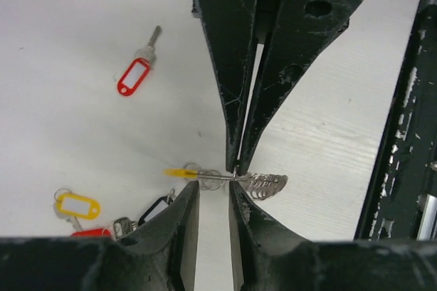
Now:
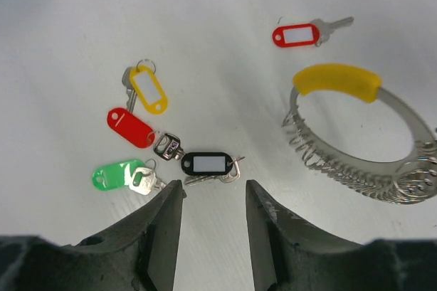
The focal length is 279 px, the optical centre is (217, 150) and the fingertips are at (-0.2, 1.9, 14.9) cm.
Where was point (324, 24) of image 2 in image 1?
[144, 49]
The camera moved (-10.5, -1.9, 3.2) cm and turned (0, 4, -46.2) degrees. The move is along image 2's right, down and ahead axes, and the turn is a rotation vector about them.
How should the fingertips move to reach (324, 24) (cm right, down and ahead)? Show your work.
Same point in image 1: (144, 49)
Lens distortion: small
Corrected for the turn = (144, 49) rotated by (0, -4, 46.2) degrees = (222, 19)
Parallax in x = 222 − 324 = -102 px
Pixels from centre = 222 − 217 = 5 px
Depth = (focal length × move right − pixels from centre × move ahead) / parallax = (279 × (-10.5) − 5 × 3.2) / (-102) = (-2929.5 − 16) / (-102) = -2945.5 / (-102) = 28.9 cm
Right of the camera ≈ 11.3 cm
Down from the camera ≈ -13.2 cm
Offset = (right, down, depth) − fingertips = (11.3, -13.2, 28.9) − (-0.2, 1.9, 14.9) = (11.5, -15.1, 14.0) cm
Would the fingertips close on that exact spot? no
